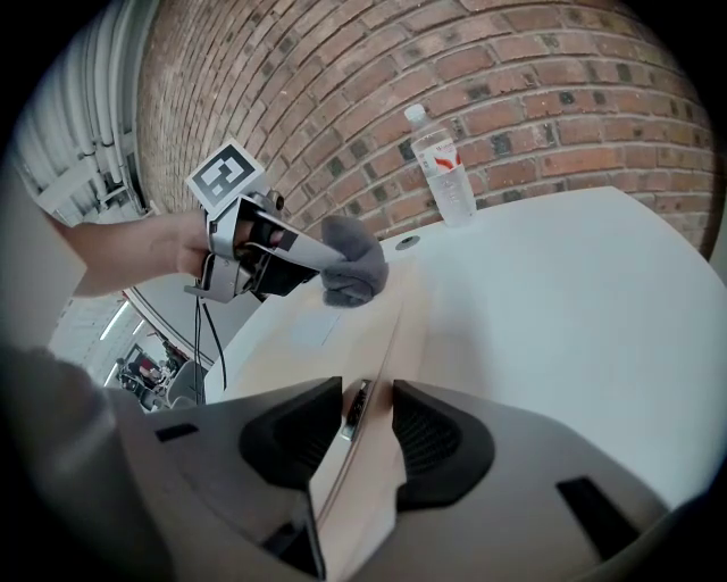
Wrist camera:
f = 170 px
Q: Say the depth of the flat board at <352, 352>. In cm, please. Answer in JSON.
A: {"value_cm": 13}
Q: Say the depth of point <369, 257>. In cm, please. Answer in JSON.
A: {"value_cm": 19}
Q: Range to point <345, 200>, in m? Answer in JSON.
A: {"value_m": 0.44}
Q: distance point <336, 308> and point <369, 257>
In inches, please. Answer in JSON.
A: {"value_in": 3}
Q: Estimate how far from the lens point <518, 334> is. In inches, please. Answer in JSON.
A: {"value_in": 5}
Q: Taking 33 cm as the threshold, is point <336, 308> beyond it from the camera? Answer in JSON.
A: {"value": false}
